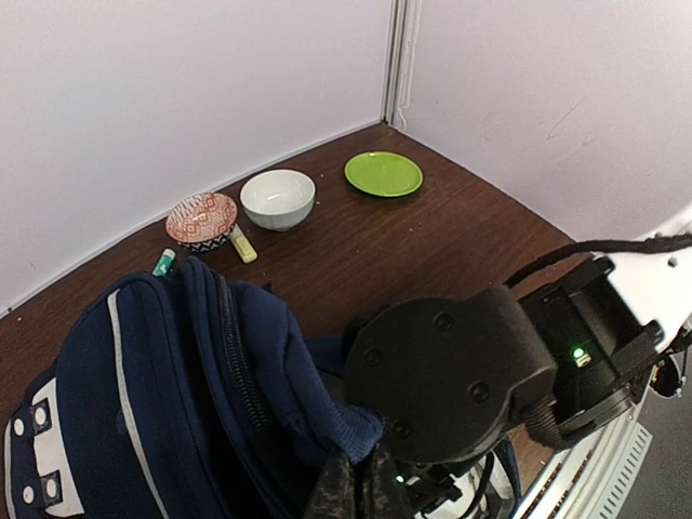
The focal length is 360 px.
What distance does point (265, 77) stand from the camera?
61.1 centimetres

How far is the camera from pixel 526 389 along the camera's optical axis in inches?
4.24

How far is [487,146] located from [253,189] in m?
0.52

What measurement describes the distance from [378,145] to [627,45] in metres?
0.56

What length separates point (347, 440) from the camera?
0.08 metres

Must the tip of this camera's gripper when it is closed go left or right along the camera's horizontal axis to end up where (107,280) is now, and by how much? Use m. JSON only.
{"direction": "left", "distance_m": 0.408}

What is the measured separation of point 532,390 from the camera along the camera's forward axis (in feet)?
0.37

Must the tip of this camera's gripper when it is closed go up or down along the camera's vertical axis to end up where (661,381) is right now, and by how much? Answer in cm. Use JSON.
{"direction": "down", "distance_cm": 12.4}

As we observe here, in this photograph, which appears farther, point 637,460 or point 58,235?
point 58,235

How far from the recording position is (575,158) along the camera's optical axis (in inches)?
23.74

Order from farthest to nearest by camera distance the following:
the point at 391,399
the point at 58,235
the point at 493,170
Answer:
the point at 493,170 > the point at 58,235 > the point at 391,399

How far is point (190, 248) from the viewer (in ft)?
1.67

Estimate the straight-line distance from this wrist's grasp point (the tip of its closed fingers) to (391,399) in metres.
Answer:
0.03

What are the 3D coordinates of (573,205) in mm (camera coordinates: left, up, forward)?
(-454, 135, 655)

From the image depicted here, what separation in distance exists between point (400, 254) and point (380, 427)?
1.606 ft

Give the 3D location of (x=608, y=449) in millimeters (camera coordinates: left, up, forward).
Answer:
(-337, -237, 364)

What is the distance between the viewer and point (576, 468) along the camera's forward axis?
353 millimetres

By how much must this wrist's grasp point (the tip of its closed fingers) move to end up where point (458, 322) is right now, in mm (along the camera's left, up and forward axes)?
(-33, 36, 22)

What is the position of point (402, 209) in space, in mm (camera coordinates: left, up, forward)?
(-86, 111, 646)

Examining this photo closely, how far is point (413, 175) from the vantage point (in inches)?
27.34

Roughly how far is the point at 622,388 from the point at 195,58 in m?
0.67

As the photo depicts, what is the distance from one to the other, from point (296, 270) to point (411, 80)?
59.2cm

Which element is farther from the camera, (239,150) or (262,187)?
(239,150)

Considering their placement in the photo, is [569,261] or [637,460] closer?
[637,460]

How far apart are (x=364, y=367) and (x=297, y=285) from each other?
410mm

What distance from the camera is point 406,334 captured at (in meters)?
0.12

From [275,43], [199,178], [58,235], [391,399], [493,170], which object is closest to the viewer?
[391,399]
